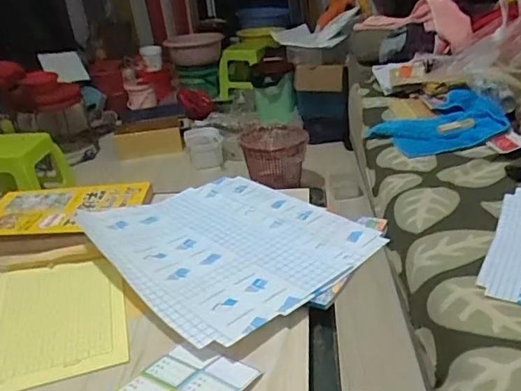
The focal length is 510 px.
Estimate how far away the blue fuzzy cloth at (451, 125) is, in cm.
133.0
